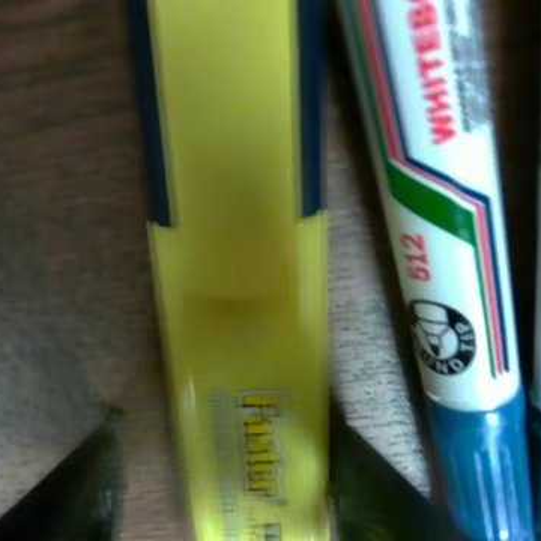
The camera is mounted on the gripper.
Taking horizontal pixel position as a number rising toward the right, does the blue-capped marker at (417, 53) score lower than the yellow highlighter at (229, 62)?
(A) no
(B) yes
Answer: (A)
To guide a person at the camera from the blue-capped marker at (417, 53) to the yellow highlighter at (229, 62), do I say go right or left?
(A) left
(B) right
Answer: (A)
